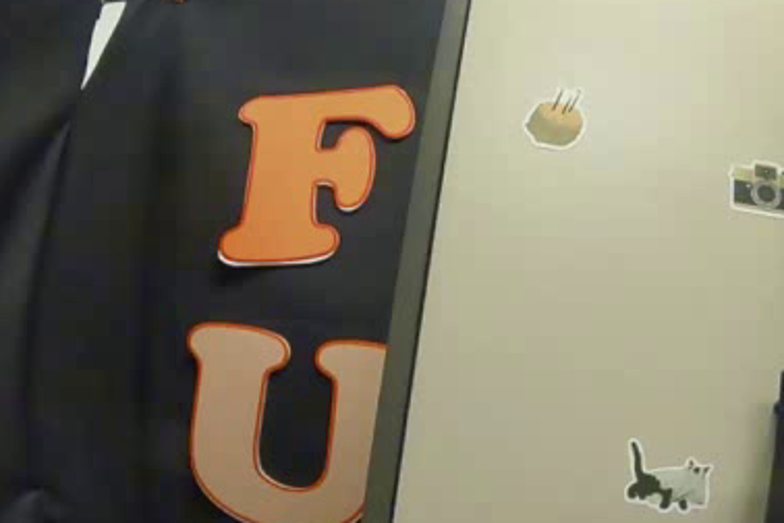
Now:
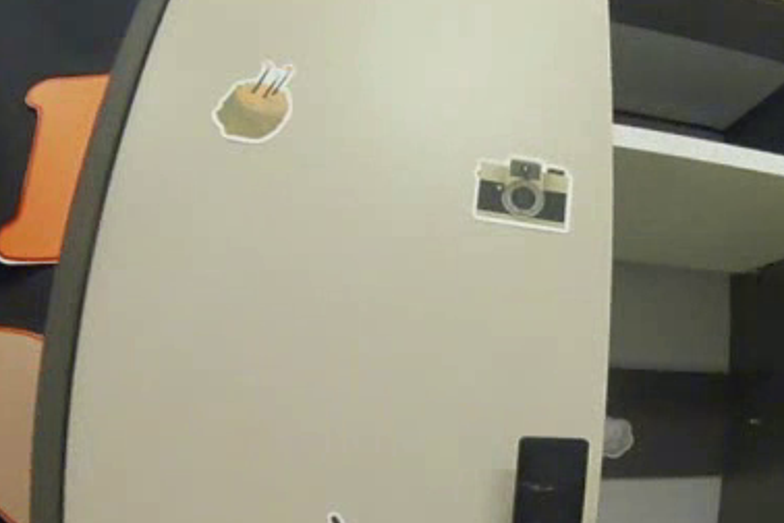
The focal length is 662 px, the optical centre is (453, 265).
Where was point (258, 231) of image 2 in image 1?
[572, 218]
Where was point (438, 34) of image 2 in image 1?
[688, 64]
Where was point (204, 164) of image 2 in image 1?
[521, 169]
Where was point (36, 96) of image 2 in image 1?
[249, 112]
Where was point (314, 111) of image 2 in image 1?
[601, 124]
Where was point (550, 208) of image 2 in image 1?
out of view
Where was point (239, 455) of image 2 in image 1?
[561, 395]
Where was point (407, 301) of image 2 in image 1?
[690, 273]
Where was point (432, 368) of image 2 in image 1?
[710, 325]
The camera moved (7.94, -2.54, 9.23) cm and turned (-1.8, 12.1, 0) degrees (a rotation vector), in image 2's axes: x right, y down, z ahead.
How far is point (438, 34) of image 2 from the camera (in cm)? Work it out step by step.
Same point in image 1: (688, 64)
Lens distortion: too large to triangulate
Depth ≈ 34.6 cm
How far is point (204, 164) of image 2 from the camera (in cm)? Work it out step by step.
Same point in image 1: (521, 169)
Lens distortion: too large to triangulate
Depth ≈ 30.5 cm
